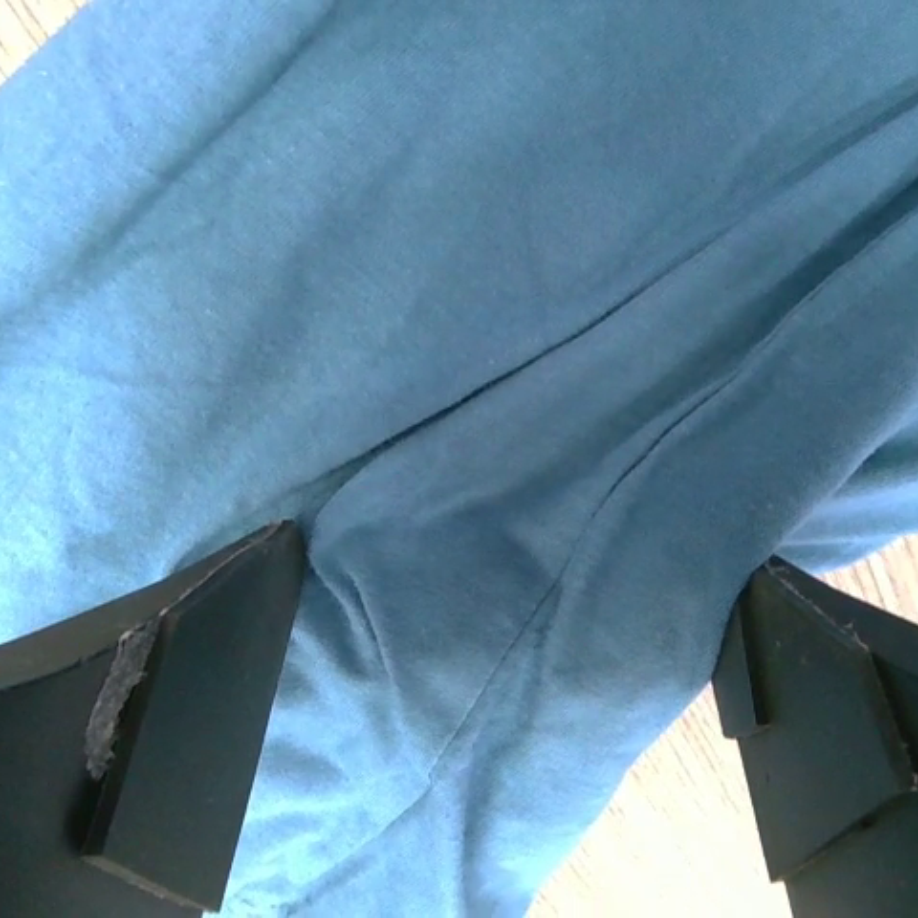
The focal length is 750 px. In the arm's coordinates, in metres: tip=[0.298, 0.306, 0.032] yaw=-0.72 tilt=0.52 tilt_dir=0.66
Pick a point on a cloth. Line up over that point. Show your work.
Cloth: at (580, 306)
Where the gripper would land: (495, 548)
Gap right in the image ≈ 0.015 m
Gap up in the image ≈ 0.048 m
Image right, in the arm's axes = (cos(yaw), sin(yaw)) = (cos(-0.72), sin(-0.72)) = (0.752, -0.659)
Image up, in the arm's axes = (-sin(yaw), cos(yaw)) = (0.659, 0.752)
Move = gap right × image right + gap up × image up = 0.015 × (0.752, -0.659) + 0.048 × (0.659, 0.752) = (0.043, 0.026) m
New position = tip + move = (0.298, 0.306) + (0.043, 0.026) = (0.341, 0.332) m
Length of the move = √(0.043² + 0.026²) = 0.050 m
Already lined up (within 0.02 m)? 0.050 ≥ 0.02, so no
